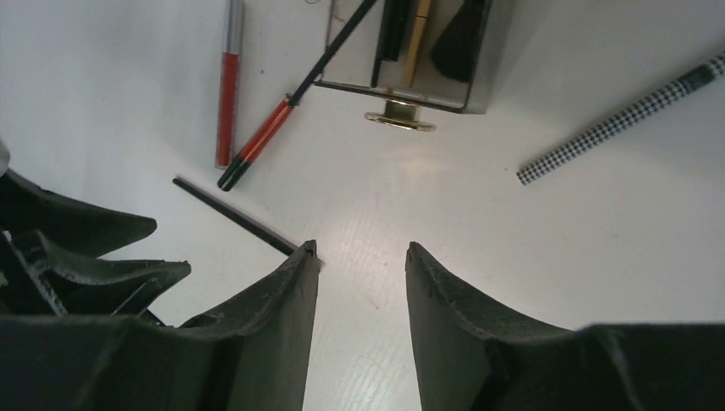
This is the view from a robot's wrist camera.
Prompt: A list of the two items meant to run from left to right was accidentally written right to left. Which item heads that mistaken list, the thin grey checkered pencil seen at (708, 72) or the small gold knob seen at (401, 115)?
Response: the thin grey checkered pencil

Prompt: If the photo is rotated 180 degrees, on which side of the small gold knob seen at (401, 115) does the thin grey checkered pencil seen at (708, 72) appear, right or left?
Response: left

